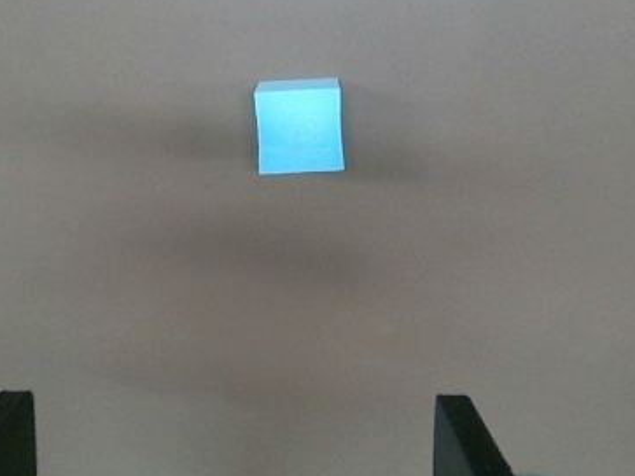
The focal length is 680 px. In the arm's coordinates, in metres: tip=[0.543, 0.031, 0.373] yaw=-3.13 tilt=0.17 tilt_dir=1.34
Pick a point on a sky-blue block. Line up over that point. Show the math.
Sky-blue block: pixel (296, 109)
Going straight down, the gripper lands at: (283, 122)
Offset right in the picture ≈ 0.009 m
Offset up in the picture ≈ 0.009 m
Picture right, in the arm's axes = (cos(yaw), sin(yaw)) = (cos(-3.13), sin(-3.13)) = (-1.000, -0.012)
Picture up, in the arm's axes = (-sin(yaw), cos(yaw)) = (0.012, -1.000)
Move = offset right · picture right + offset up · picture up = 0.009 · (-1.000, -0.012) + 0.009 · (0.012, -1.000) = (-0.009, -0.009) m
Target = tip + move = (0.543, 0.031) + (-0.009, -0.009) = (0.534, 0.022) m
Length of the move = √((-0.009)² + (-0.009)²) = 0.013 m
Lined up to begin with (within 0.02 m)? 0.013 < 0.02, so yes
